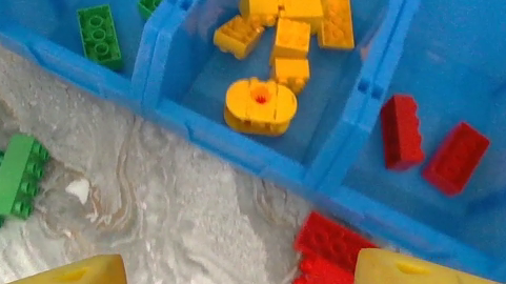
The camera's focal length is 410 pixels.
Query: From what you can see, is the yellow brick at (283, 37) too wide to fit between fingers opened to 6.1 cm? Answer yes or no.
Result: no
Query: With the red bricks at (330, 258) as the fixed target, is the yellow brick at (283, 37) moved down or up in the image?
Result: down
Query: Horizontal centring check: should the red bricks at (330, 258) move left or right, with the camera held still?
Result: left
